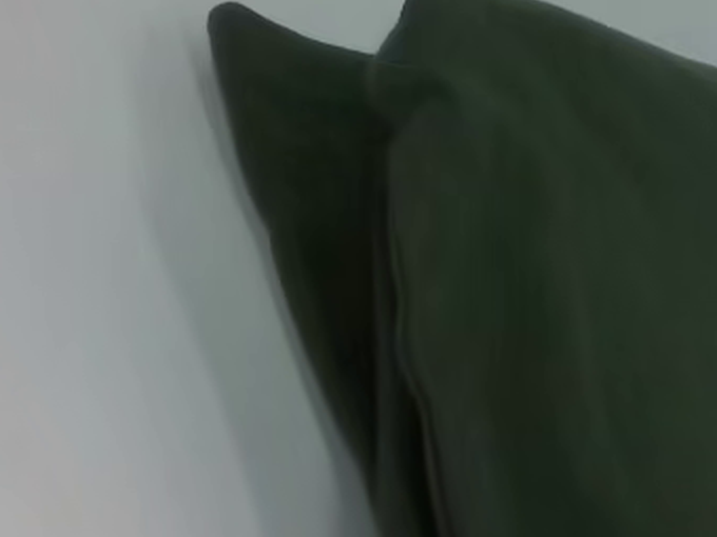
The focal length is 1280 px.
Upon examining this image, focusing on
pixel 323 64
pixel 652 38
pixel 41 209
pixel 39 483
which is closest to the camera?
pixel 39 483

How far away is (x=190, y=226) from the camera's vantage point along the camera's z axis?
0.873 ft

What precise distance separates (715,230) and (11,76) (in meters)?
0.170

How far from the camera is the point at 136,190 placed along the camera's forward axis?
0.268 metres

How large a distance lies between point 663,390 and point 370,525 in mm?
78

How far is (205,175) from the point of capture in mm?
279

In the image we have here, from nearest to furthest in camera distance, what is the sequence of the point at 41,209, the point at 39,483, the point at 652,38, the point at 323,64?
the point at 39,483
the point at 41,209
the point at 323,64
the point at 652,38

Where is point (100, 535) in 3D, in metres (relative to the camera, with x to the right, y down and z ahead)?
(-0.042, 0.043, 0.208)

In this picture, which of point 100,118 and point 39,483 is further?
point 100,118

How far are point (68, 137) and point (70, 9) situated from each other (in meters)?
0.045

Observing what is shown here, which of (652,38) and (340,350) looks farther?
(652,38)

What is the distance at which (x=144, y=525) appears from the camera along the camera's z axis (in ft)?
0.695

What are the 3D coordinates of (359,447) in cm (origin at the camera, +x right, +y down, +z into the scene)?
(0.0, 3.4, 24.0)

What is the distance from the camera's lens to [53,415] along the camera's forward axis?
221 millimetres

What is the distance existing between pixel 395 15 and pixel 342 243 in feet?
0.337

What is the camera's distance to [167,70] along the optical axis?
30.0cm

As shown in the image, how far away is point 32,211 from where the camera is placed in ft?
0.831

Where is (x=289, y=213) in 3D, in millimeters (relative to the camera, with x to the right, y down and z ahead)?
(-15, -12, 276)

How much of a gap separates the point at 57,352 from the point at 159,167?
5.9 centimetres

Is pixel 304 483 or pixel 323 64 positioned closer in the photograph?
pixel 304 483

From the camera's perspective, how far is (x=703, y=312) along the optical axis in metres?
0.296

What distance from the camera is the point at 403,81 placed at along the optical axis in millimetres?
290

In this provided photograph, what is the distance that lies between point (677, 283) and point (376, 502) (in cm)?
10.5
